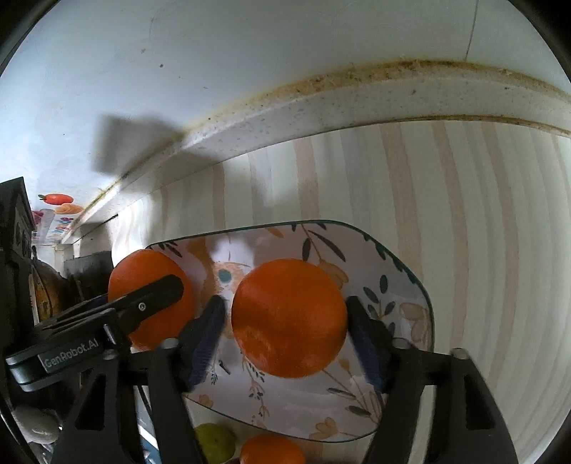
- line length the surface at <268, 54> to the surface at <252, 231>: 4 in
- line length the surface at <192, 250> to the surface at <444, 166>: 8 in
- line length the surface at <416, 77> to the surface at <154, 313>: 8 in
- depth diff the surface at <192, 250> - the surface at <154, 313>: 2 in
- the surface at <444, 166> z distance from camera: 4 in
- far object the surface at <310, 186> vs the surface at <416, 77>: the surface at <310, 186>
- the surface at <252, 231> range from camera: 5 in
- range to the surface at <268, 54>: 3 in
